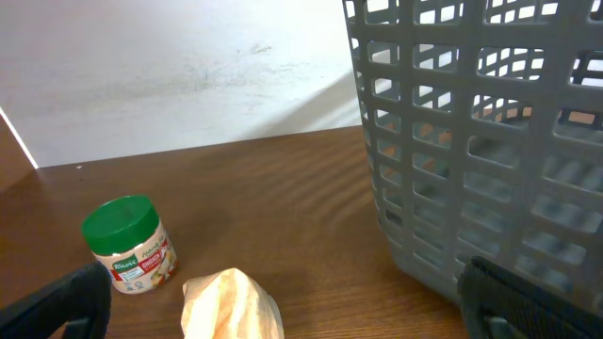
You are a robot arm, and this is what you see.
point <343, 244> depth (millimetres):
342
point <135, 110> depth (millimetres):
596
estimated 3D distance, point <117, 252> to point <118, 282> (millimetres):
45
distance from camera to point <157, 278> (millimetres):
317
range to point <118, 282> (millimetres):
307
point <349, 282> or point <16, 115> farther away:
point <16, 115>
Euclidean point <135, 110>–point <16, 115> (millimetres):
235
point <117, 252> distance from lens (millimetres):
284
